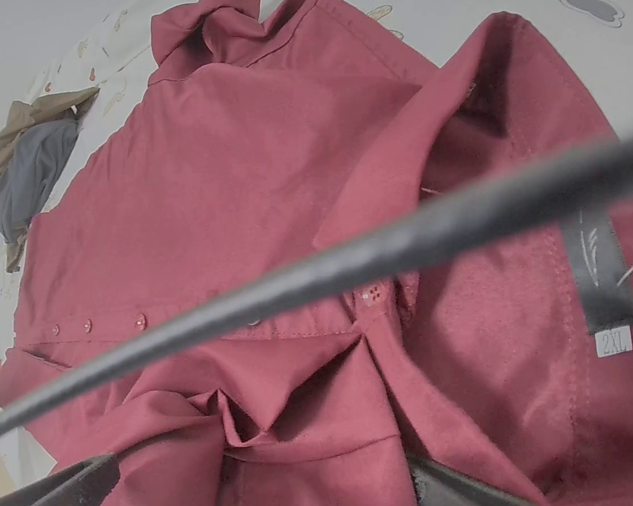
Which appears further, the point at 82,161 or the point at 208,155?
the point at 82,161

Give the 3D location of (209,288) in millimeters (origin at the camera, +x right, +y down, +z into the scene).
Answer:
(-57, 18, 150)

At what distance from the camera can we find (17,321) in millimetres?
308

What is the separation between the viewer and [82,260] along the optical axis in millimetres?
247

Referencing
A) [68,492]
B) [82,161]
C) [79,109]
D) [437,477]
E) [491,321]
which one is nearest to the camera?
[68,492]

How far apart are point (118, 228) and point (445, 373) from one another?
26.1 cm

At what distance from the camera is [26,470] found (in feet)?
0.634

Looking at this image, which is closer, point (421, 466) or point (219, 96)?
point (421, 466)

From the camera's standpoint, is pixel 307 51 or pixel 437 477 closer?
pixel 437 477

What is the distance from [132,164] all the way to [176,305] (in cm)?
18.7

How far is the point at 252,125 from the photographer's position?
0.584ft

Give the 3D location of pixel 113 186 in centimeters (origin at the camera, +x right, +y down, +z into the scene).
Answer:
(-20.3, -7.8, 25.8)

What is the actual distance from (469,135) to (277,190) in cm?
9.1

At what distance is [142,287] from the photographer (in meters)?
0.176

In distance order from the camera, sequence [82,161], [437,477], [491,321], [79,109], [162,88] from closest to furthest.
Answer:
[437,477], [491,321], [162,88], [82,161], [79,109]

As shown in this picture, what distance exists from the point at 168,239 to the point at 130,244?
5.2 cm

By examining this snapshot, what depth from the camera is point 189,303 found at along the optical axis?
153 mm

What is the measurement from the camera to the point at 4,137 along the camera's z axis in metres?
0.450

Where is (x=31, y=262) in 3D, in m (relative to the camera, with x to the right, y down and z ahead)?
(-0.463, -0.008, 0.345)

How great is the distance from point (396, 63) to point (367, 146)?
73mm

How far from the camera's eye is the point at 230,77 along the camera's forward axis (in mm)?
188

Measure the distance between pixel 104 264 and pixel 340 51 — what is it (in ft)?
0.823

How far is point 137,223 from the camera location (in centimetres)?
20.8
